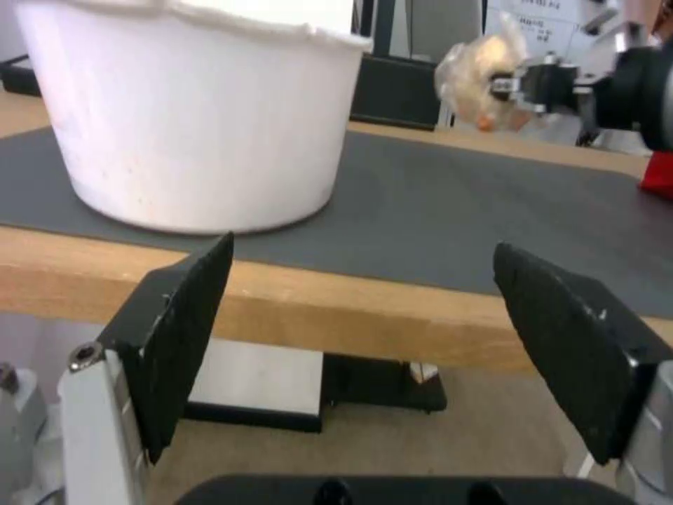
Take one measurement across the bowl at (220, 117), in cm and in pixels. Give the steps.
True size ≈ 18.9 cm
Endpoints: (49, 117), (348, 117)
Size in pixels = 348 - 49 = 299 px
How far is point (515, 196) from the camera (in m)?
0.379
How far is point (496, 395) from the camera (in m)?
1.329
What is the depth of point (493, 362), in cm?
19.7
